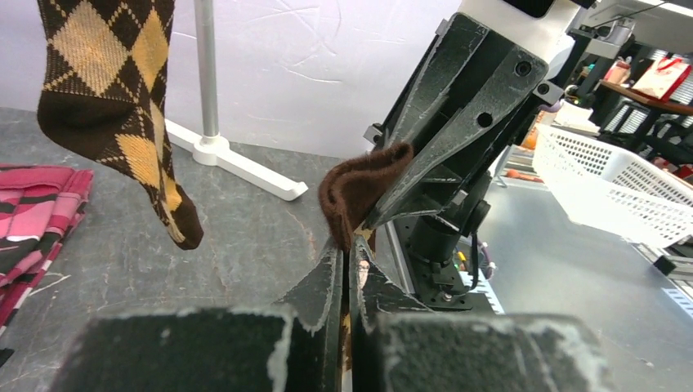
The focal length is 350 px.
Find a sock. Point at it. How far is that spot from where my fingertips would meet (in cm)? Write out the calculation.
Where the fingertips would meet: at (347, 241), depth ~ 14.9 cm
Sock: at (107, 34), depth ~ 20.8 cm
Forward = object depth - fingertip depth = 20.8 - 14.9 = 5.9 cm
Right of the fingertips ~ -14.4 cm
Down from the fingertips ~ -11.5 cm
Distance = sqrt(forward**2 + right**2 + down**2) = sqrt(5.9**2 + (-14.4)**2 + (-11.5)**2) = 19.3 cm
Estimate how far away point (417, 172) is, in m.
0.17
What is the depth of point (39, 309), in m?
0.32
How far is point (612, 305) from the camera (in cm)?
52.0
